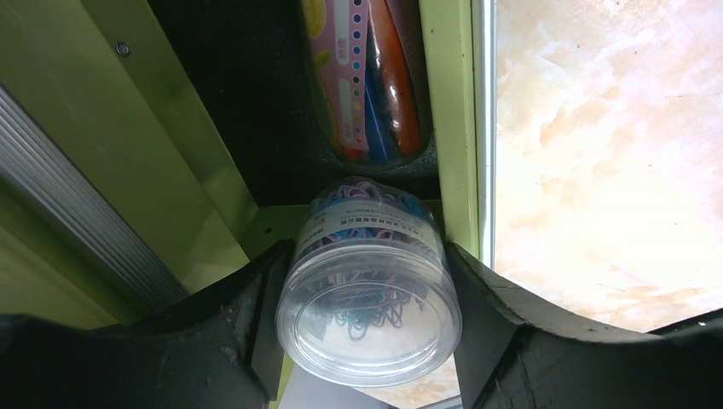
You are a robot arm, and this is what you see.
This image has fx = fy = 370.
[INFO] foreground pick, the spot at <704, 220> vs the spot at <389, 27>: the spot at <389, 27>
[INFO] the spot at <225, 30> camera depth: 169 millimeters
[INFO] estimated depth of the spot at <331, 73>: 124 millimeters
